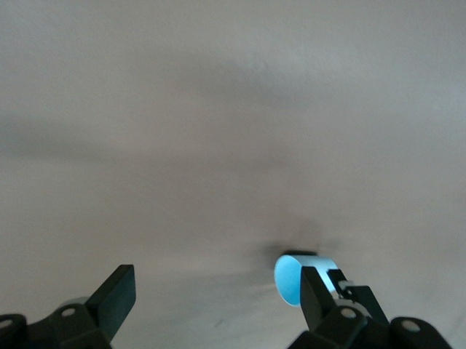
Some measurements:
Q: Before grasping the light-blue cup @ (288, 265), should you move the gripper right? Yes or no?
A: yes
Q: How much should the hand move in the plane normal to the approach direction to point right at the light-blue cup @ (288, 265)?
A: right 3.7in, then down 4.0in
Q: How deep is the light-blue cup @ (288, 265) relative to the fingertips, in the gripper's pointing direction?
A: roughly 10.8in
